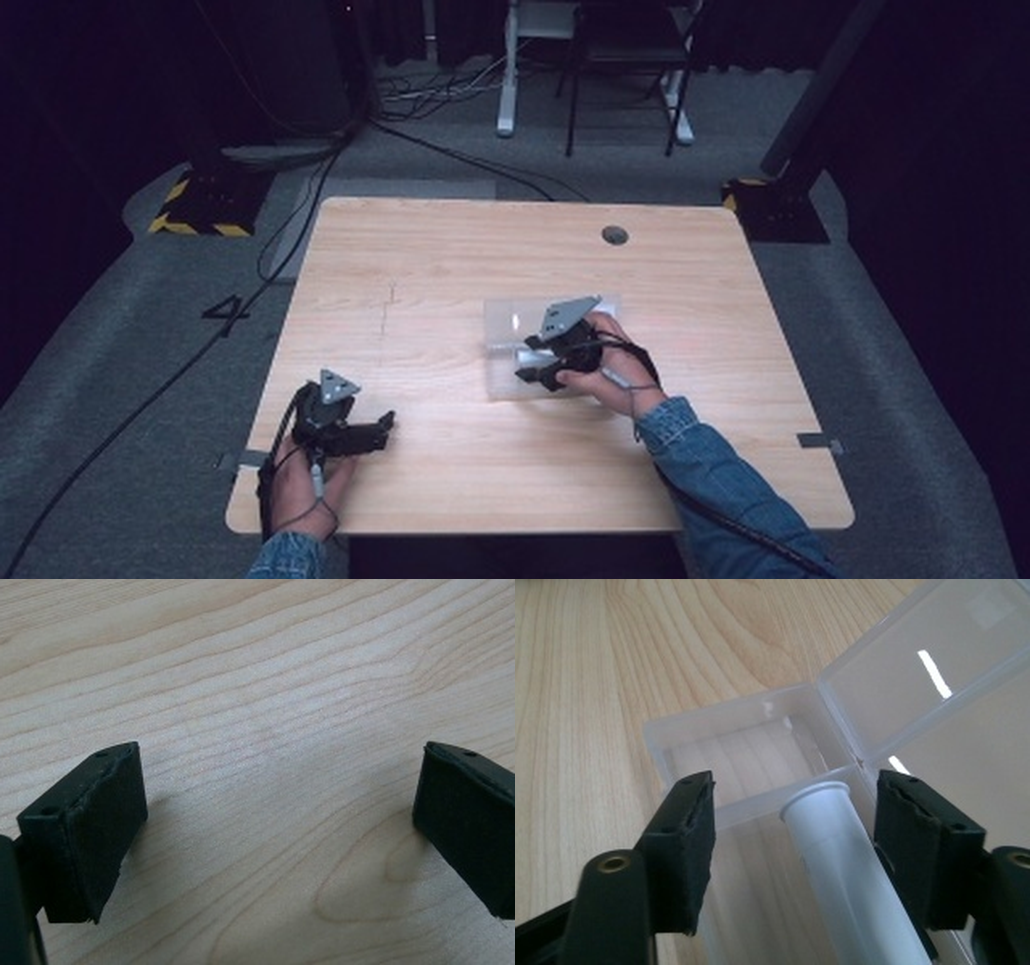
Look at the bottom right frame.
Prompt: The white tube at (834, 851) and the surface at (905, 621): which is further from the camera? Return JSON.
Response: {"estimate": "surface at (905, 621)"}

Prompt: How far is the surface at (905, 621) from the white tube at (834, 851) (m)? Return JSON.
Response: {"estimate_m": 0.088}

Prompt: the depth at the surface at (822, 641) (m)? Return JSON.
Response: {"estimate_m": 0.187}

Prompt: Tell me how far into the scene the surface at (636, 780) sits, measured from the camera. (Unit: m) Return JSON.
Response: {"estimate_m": 0.140}

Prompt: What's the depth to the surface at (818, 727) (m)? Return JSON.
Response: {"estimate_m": 0.156}

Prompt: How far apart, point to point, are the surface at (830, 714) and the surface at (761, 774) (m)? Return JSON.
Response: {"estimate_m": 0.037}

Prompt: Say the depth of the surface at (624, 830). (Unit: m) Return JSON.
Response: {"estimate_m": 0.130}

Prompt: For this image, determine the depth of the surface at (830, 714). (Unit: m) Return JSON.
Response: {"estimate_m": 0.143}

